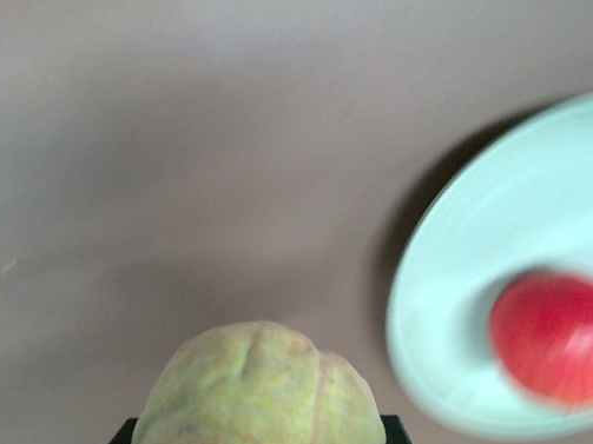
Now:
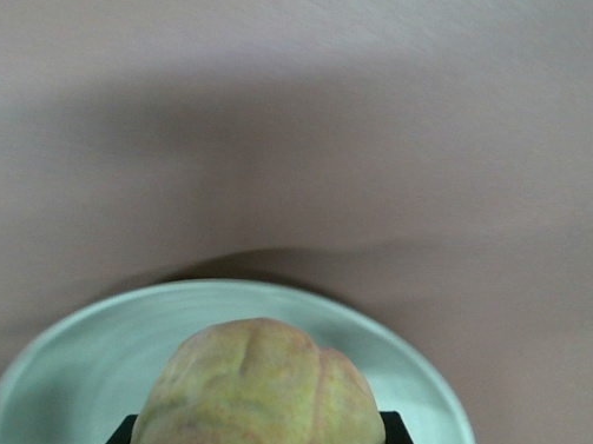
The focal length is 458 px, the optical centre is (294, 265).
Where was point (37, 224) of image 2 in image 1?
[412, 100]
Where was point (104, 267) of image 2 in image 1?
[462, 131]
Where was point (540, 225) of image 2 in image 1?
out of view
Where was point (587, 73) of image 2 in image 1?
out of view
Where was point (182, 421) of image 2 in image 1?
moved
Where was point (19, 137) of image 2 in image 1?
[411, 20]
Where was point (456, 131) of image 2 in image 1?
out of view
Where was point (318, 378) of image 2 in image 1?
moved
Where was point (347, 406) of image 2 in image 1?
moved
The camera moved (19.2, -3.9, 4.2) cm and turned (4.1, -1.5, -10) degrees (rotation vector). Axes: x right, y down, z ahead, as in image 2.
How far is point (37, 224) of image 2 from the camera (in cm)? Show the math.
Match in image 1: (412, 100)
Lens distortion: small
Corrected for the turn = (412, 100) rotated by (-4.1, 1.5, 10) degrees = (446, 158)
Disparity in x = 446 − 37 = 409 px
Pixels from centre = 446 − 294 = 152 px
Depth = (focal length × move right − pixels from centre × move ahead) ÷ disparity = (458 × 19.2 − 152 × 4.2) ÷ 409 = (8793.6 − 638.4) ÷ 409 = 8155.2 ÷ 409 = 19.9 cm
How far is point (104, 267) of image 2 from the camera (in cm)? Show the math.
Match in image 1: (462, 131)
Lens distortion: small
Corrected for the turn = (462, 131) rotated by (-4.1, 1.5, 10) degrees = (491, 196)
Disparity in x = 491 − 104 = 387 px
Pixels from centre = 491 − 294 = 197 px
Depth = (focal length × move right − pixels from centre × move ahead) ÷ disparity = (458 × 19.2 − 197 × 4.2) ÷ 387 = (8793.6 − 827.4) ÷ 387 = 7966.2 ÷ 387 = 20.6 cm
